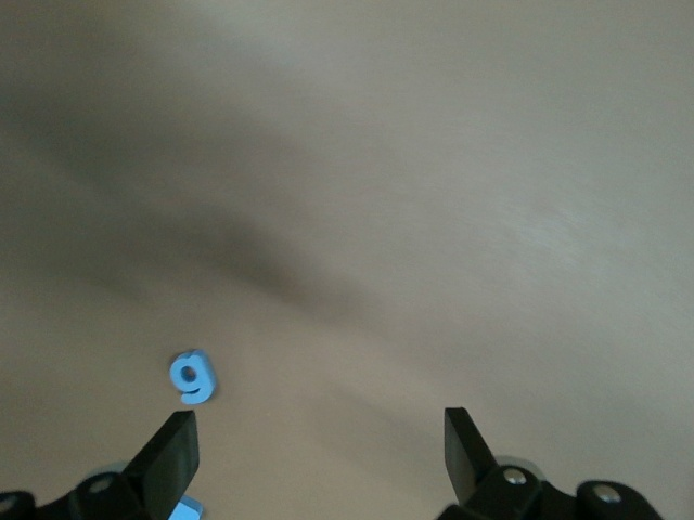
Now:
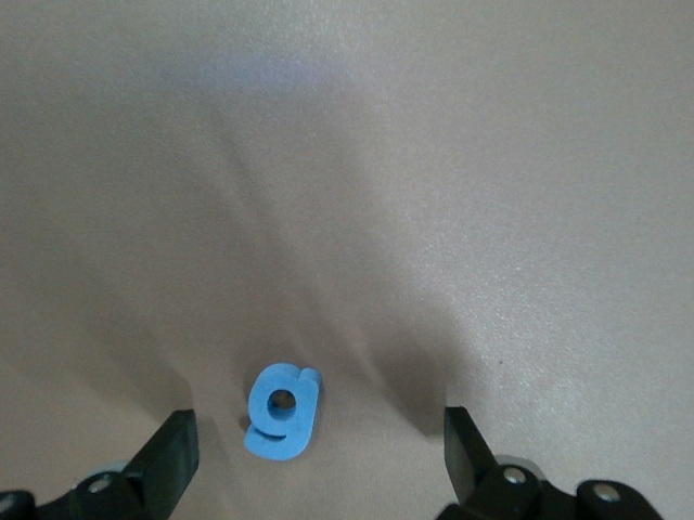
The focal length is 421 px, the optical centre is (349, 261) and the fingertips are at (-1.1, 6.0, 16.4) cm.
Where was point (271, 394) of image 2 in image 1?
[181, 371]
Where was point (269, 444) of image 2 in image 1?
[193, 396]
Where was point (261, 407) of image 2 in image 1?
[179, 379]
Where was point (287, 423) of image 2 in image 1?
[196, 381]
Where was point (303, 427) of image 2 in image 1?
[204, 380]
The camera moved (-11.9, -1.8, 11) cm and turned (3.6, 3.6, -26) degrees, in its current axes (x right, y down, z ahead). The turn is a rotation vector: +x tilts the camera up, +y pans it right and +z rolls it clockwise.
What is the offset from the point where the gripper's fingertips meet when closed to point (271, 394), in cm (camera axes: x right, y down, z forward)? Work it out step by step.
In image 1: (181, 371)
Lens distortion: small
Without the rotation = (181, 371) rotated by (-3.6, -3.6, 26) degrees = (109, 307)
Shift in x = 109 - 271 = -162 px
Pixels from centre = 109 - 349 = -240 px
Depth = (focal length * move right - pixels from centre * move ahead) / shift = (421 * (-11.9) - (-240) * 11) / (-162) = (-5009.9 - (-2640)) / (-162) = -2369.9 / (-162) = 14.6 cm
Right of the camera = (x - centre x) * depth / focal length = (271 - 349) * 14.6 / 421 = -2.7 cm
Down from the camera = (y - centre y) * depth / focal length = (394 - 261) * 14.6 / 421 = 4.6 cm
From the fingertips = (right, down, depth) - fingertips = (-2.7, 4.6, 14.6) - (-1.1, 6.0, 16.4) = (-1.6, -1.4, -1.8) cm
Between the fingers? maybe
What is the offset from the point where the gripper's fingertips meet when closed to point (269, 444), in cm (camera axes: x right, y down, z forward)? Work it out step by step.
In image 1: (193, 396)
Lens distortion: small
Without the rotation = (193, 396) rotated by (-3.6, -3.6, 26) degrees = (108, 337)
Shift in x = 108 - 269 = -161 px
Pixels from centre = 108 - 349 = -241 px
Depth = (focal length * move right - pixels from centre * move ahead) / shift = (421 * (-11.9) - (-241) * 11) / (-161) = (-5009.9 - (-2651)) / (-161) = -2358.9 / (-161) = 14.7 cm
Right of the camera = (x - centre x) * depth / focal length = (269 - 349) * 14.7 / 421 = -2.8 cm
Down from the camera = (y - centre y) * depth / focal length = (444 - 261) * 14.7 / 421 = 6.4 cm
From the fingertips = (right, down, depth) - fingertips = (-2.8, 6.4, 14.7) - (-1.1, 6.0, 16.4) = (-1.7, 0.4, -1.7) cm
Between the fingers? yes
